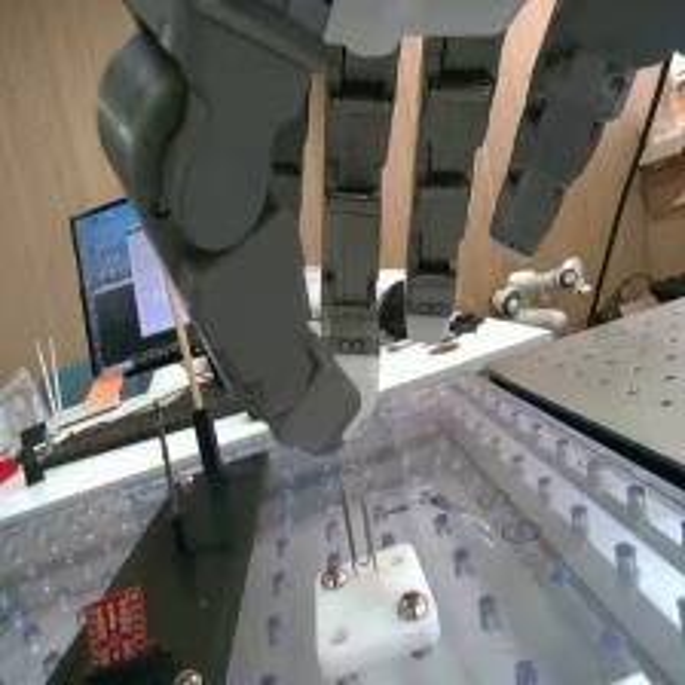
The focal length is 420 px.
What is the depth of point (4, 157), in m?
2.580
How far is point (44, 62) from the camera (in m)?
2.561
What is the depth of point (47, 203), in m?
2.603
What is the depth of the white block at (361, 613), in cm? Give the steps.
Actual span ≈ 3.9 cm
Edges: (316, 630), (429, 590)
Span in pixels = √((429 - 316)² + (630 - 590)²) = 120 px
Depth = focal length × actual span / span in pixels = 420 × 3.9 / 120 = 13.7 cm
